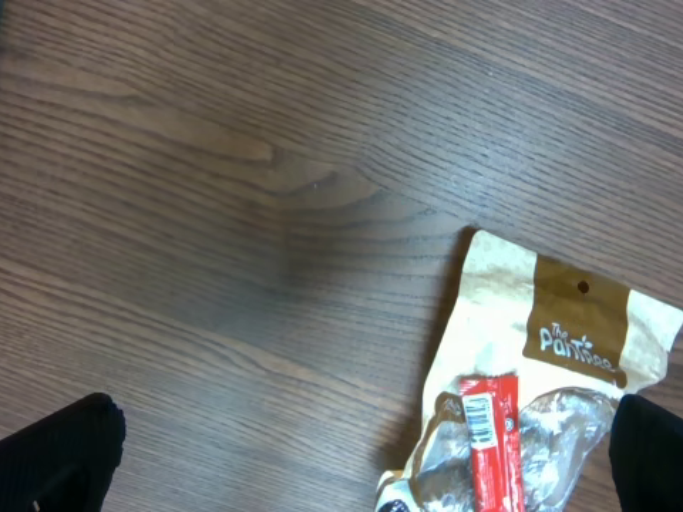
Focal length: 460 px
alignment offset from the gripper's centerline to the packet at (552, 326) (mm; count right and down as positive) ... [112, 80]
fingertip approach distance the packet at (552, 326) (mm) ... 149
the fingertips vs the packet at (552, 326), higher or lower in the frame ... lower
